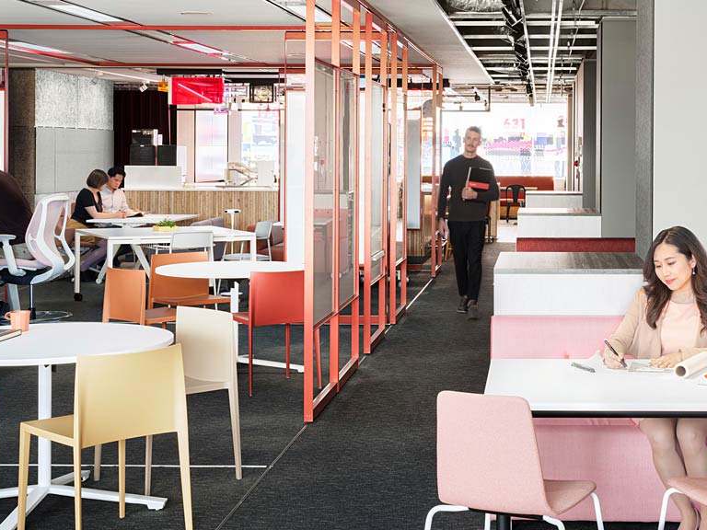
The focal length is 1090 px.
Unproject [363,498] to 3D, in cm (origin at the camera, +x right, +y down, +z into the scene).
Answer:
(4, 103, 479)

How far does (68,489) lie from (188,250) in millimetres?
6524

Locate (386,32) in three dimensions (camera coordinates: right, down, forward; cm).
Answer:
(28, -198, 930)

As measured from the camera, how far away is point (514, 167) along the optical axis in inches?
1271

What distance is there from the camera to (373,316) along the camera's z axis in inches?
398

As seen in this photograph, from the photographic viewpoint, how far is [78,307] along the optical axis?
36.7ft

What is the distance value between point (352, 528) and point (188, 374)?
114cm

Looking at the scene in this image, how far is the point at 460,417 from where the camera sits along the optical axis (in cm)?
310

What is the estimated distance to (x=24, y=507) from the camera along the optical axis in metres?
3.95

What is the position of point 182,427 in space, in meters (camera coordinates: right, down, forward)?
(-0.63, 0.60, 3.98)

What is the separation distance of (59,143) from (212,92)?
257cm

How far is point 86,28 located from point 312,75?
18.2 ft

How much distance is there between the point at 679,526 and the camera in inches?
159

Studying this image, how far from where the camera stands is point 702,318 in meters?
4.36

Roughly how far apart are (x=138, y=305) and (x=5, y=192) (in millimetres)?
2974

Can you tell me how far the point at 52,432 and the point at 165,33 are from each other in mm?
8485

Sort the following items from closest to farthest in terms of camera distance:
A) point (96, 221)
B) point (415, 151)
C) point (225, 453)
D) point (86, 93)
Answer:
point (225, 453)
point (96, 221)
point (415, 151)
point (86, 93)

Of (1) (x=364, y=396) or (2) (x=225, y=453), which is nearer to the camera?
(2) (x=225, y=453)

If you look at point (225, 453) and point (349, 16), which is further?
point (349, 16)

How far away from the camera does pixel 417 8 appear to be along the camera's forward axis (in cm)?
980

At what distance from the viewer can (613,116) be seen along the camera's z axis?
10.8 m

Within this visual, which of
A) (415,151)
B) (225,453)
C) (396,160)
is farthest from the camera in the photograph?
(415,151)

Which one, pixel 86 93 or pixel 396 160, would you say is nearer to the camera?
pixel 396 160
